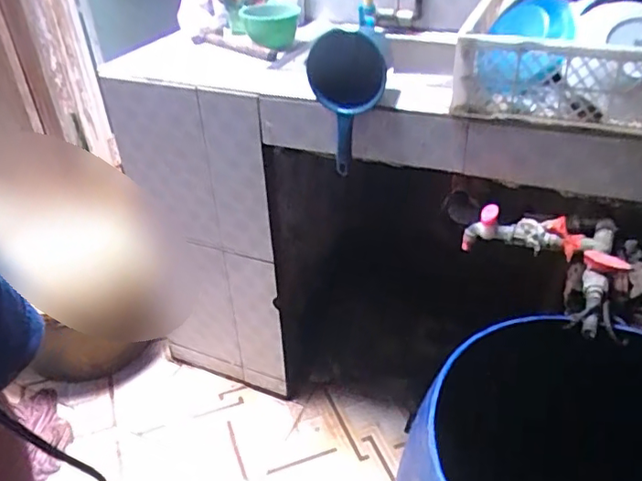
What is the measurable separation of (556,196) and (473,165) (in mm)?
147

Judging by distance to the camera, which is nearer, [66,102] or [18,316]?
[18,316]

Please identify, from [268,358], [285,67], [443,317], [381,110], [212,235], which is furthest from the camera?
[443,317]

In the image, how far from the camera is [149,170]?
1316 mm

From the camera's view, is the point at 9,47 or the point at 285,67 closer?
the point at 285,67

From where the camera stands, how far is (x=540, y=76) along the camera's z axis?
870 mm

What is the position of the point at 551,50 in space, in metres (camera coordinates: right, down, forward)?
(0.313, -0.259, 0.773)

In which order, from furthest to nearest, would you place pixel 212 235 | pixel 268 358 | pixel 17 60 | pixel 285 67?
pixel 17 60 > pixel 268 358 > pixel 212 235 > pixel 285 67

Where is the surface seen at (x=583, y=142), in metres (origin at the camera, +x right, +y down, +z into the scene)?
(0.405, -0.151, 0.874)

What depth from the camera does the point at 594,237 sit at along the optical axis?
2.965ft

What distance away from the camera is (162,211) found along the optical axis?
55.63 inches

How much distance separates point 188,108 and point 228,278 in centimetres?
45.3

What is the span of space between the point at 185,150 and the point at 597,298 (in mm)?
832

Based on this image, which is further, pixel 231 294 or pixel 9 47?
pixel 9 47

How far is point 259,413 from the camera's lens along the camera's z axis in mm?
1562

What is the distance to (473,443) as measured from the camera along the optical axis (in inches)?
35.77

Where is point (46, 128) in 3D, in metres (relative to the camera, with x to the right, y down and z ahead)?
(-0.972, -0.396, 2.007)

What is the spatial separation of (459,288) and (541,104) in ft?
2.366

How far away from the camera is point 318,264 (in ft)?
5.064

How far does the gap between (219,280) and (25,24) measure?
1.086m

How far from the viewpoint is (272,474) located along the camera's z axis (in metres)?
1.421

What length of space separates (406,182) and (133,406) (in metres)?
1.018

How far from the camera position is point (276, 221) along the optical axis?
1.440 meters
